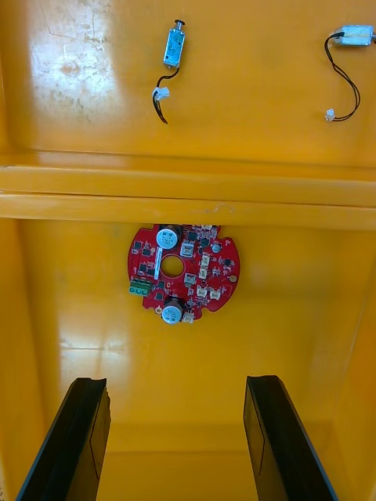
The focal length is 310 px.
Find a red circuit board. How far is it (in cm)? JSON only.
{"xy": [222, 272], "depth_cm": 24.6}
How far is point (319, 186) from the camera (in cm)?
17.8
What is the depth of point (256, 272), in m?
0.263
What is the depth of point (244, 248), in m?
0.255
